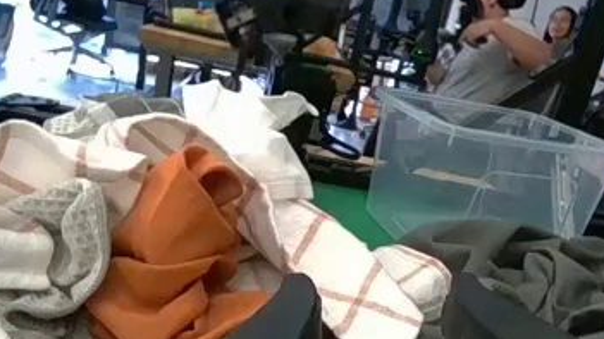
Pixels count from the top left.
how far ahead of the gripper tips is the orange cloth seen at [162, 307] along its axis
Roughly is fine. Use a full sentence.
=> Along the tool axis, the orange cloth seen at [162, 307] sits beyond the tool tip by 20 cm.
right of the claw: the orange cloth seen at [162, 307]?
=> No.
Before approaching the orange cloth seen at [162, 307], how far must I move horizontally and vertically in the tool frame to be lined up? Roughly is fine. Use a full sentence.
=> The alignment correction needed for the orange cloth seen at [162, 307] in the gripper's own frame is 11 cm to the left and 12 cm down.
